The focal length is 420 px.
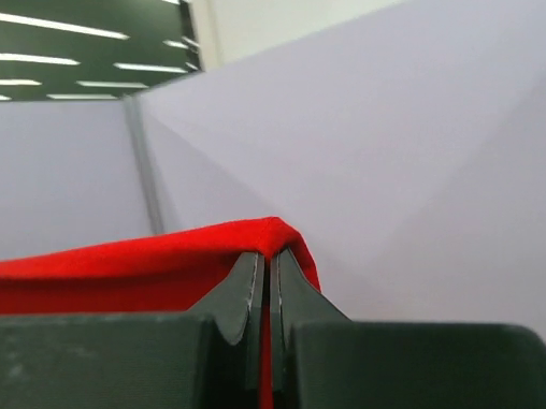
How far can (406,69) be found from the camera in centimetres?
69.4

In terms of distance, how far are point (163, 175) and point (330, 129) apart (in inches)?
19.91

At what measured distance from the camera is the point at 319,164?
0.829 meters

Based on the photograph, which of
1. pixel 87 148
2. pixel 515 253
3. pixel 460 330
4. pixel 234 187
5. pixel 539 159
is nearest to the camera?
pixel 460 330

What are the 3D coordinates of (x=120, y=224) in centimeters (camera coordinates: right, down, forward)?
(-41.0, 5.5, 113.6)

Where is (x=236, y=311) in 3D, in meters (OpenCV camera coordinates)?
(-0.007, 0.021, 0.083)

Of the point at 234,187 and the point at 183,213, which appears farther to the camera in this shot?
the point at 183,213

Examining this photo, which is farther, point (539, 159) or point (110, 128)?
point (110, 128)

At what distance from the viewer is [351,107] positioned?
76.4 centimetres

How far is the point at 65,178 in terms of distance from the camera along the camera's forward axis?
3.383ft

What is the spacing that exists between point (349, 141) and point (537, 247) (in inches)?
13.85

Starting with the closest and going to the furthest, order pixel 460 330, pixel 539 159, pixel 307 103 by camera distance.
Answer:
pixel 460 330
pixel 539 159
pixel 307 103

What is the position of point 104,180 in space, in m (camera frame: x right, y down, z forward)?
(-0.443, -0.062, 1.108)

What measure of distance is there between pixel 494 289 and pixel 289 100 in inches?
19.82

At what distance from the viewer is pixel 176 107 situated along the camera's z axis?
1.026 m

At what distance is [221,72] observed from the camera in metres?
0.962

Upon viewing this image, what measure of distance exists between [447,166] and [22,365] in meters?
0.730

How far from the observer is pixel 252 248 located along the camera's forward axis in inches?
5.35

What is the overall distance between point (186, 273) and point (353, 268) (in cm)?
71.0

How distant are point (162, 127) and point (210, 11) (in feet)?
1.365

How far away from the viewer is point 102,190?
110.2 cm

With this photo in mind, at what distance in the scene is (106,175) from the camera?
1.113 m
